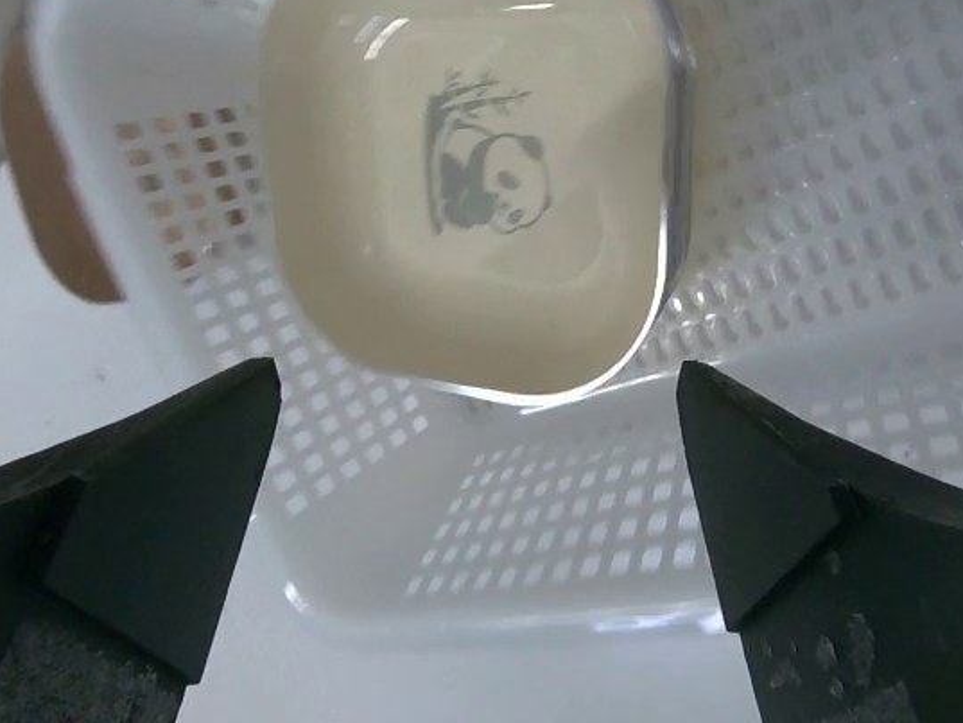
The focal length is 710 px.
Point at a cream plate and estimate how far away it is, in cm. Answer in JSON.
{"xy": [470, 151], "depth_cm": 24.9}
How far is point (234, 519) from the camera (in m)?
0.13
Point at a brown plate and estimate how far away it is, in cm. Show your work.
Location: (47, 205)
Edge pixels: (1, 64), (91, 302)
Size in the image = √((91 − 1)² + (302 − 64)²) = 254 px
Physical size ≈ 13.3 cm
Depth = focal length × physical size ÷ size in the image = 710 × 13.3 ÷ 254 = 37.2 cm
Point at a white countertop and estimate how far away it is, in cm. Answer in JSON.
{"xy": [20, 383], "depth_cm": 49.6}
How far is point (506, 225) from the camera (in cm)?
24.9
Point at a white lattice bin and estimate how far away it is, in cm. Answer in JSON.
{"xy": [845, 221], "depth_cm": 24.6}
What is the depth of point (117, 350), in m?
0.44
